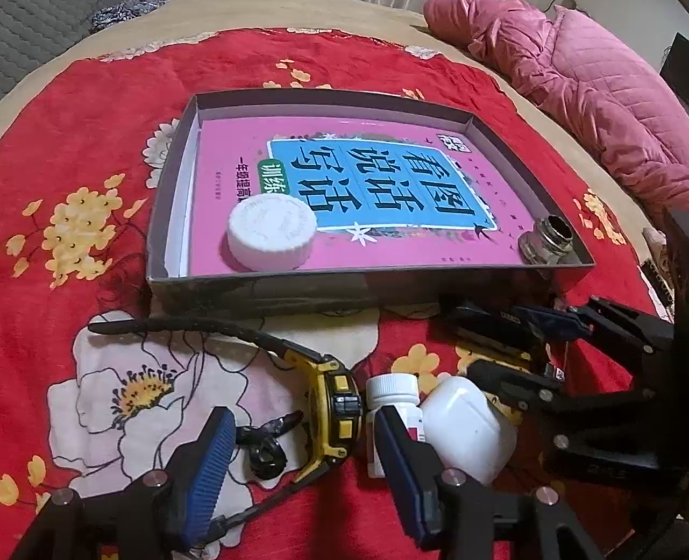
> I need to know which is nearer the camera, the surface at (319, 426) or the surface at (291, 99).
surface at (319, 426)
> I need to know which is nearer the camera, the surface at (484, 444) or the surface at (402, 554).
surface at (402, 554)
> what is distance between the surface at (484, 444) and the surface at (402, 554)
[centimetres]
6.7
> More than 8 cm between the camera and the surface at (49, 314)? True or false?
true
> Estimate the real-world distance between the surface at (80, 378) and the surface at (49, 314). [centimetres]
5.6
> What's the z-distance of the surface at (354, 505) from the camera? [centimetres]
12.2
